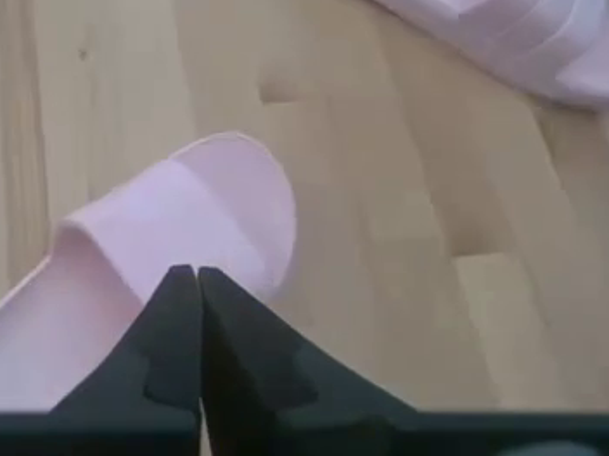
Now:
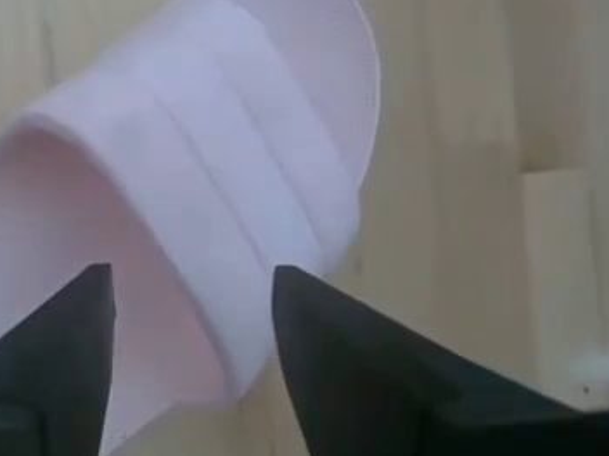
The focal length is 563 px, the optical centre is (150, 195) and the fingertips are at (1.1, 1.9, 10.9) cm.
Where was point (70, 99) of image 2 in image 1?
[89, 210]
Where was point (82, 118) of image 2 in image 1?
[92, 217]
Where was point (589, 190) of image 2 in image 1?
[525, 267]
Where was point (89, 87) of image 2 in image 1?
[99, 204]
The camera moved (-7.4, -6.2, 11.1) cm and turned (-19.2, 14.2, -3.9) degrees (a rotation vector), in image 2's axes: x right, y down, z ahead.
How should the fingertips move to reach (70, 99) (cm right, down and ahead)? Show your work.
In image 1: (89, 210)
Lens distortion: small
Without the rotation = (89, 210) rotated by (19.2, -14.2, 3.9) degrees = (-62, -1)
Shift in x = -62 - 70 = -132 px
Pixels from centre = -62 - 150 = -212 px
Depth = (focal length * move right - pixels from centre * move ahead) / shift = (563 * (-7.4) - (-212) * 11.1) / (-132) = (-4166.2 - (-2353.2)) / (-132) = -1813 / (-132) = 13.7 cm
Right of the camera = (x - centre x) * depth / focal length = (70 - 150) * 13.7 / 563 = -1.9 cm
Down from the camera = (y - centre y) * depth / focal length = (99 - 195) * 13.7 / 563 = -2.3 cm
From the fingertips = (right, down, depth) - fingertips = (-1.9, -2.3, 13.7) - (1.1, 1.9, 10.9) = (-3.0, -4.2, 2.8) cm
Is that point where the fingertips would close? no
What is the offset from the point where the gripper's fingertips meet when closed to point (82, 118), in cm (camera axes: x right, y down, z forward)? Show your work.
In image 1: (92, 217)
Lens distortion: small
Without the rotation = (92, 217) rotated by (19.2, -14.2, 3.9) degrees = (-58, 8)
Shift in x = -58 - 82 = -140 px
Pixels from centre = -58 - 150 = -208 px
Depth = (focal length * move right - pixels from centre * move ahead) / shift = (563 * (-7.4) - (-208) * 11.1) / (-140) = (-4166.2 - (-2308.8)) / (-140) = -1857.4 / (-140) = 13.3 cm
Right of the camera = (x - centre x) * depth / focal length = (82 - 150) * 13.3 / 563 = -1.6 cm
Down from the camera = (y - centre y) * depth / focal length = (118 - 195) * 13.3 / 563 = -1.8 cm
From the fingertips = (right, down, depth) - fingertips = (-1.6, -1.8, 13.3) - (1.1, 1.9, 10.9) = (-2.7, -3.7, 2.4) cm
Is that point where the fingertips would close? no
